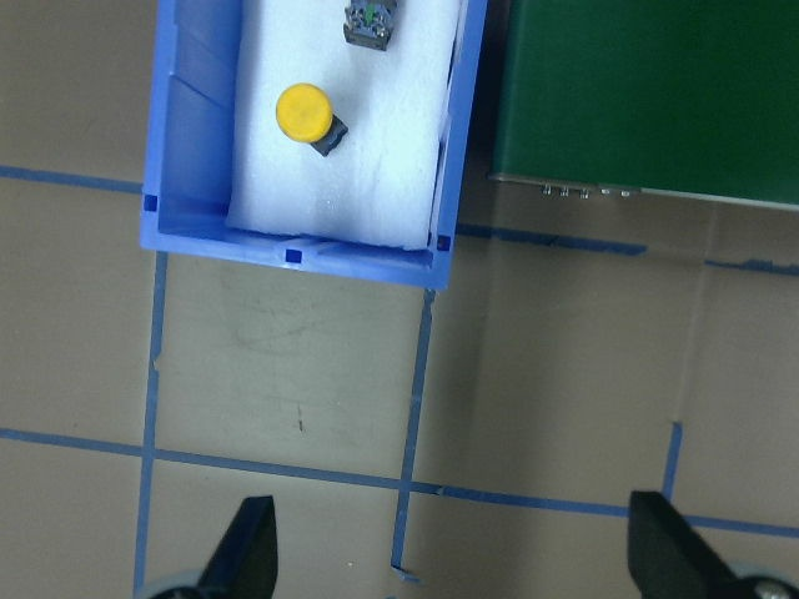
Q: Should someone who says the white foam appears right of the gripper in the wrist camera view be corrected?
A: yes
Q: Reading the camera's view from left to right, is the gripper reached after the white foam?
A: yes
Q: Which half of the photo should I crop off to remove the part of the blue bin located at [190, 140], right or left?
A: left
